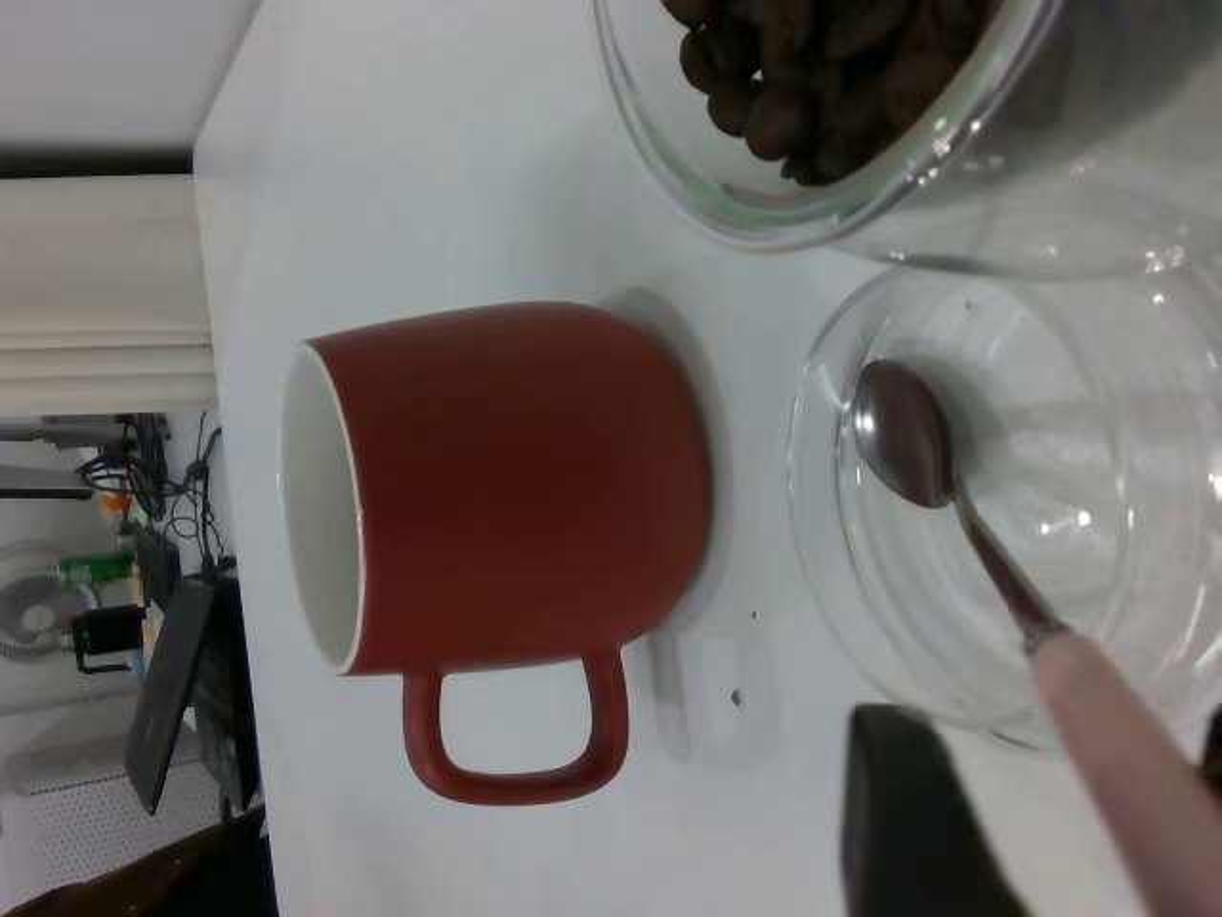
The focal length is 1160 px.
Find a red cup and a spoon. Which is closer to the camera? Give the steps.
Red cup: at (493, 469), depth ~ 25.3 cm
Spoon: at (1180, 874), depth ~ 12.1 cm
Depths: 12.1 < 25.3
Closer: spoon
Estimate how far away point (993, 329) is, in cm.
20.2
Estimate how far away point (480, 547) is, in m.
0.252
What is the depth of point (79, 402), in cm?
86.7
